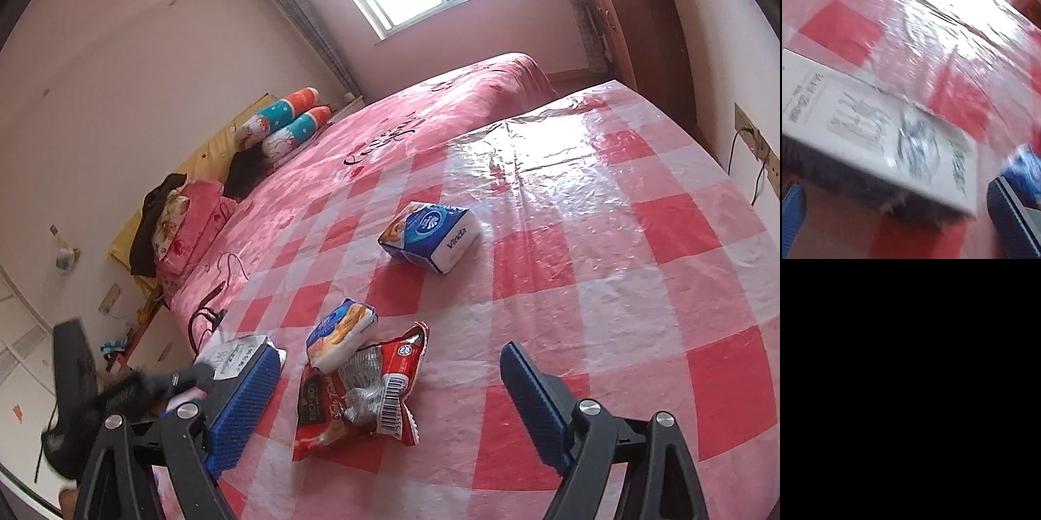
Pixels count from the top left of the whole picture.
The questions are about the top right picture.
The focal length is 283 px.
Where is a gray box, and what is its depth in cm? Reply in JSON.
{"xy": [853, 131], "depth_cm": 13.3}
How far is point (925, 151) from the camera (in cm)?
14.6
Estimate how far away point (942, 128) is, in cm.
16.3
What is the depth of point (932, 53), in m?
0.247
